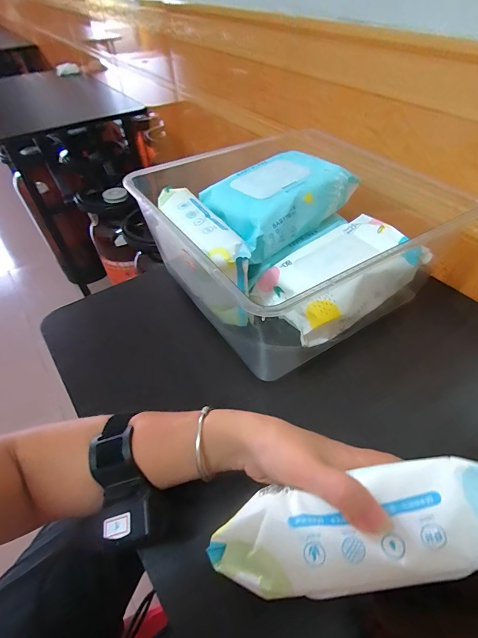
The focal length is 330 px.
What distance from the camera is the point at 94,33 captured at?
5.829 feet

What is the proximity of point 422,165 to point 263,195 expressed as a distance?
0.837ft

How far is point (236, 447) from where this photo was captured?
0.785ft

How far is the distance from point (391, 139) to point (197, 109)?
0.713m

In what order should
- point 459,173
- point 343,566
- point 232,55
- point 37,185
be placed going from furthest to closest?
1. point 37,185
2. point 232,55
3. point 459,173
4. point 343,566

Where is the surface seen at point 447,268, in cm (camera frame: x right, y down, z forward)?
(30.7, -7.2, 48.6)

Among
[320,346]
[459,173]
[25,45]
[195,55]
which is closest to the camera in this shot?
[320,346]

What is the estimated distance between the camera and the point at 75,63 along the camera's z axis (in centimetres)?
142.3

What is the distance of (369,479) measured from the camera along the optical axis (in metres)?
0.192

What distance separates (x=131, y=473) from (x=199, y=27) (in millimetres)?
892

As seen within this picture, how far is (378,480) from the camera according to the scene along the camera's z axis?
18.9cm

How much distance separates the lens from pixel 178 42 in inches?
33.31

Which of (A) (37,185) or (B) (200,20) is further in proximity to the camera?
(A) (37,185)

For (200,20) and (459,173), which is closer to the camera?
(459,173)

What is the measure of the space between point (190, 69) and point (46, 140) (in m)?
0.668

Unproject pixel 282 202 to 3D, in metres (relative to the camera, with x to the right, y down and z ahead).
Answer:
(0.053, -0.137, 0.408)

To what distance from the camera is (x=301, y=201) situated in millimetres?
421

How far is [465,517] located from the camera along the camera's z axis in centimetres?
15.9

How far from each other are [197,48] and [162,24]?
0.176 meters

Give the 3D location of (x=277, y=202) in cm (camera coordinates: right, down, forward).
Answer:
(4.7, -13.8, 40.8)

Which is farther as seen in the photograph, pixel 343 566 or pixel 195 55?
pixel 195 55

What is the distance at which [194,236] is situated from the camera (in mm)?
382

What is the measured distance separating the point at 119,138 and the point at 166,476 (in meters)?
1.413
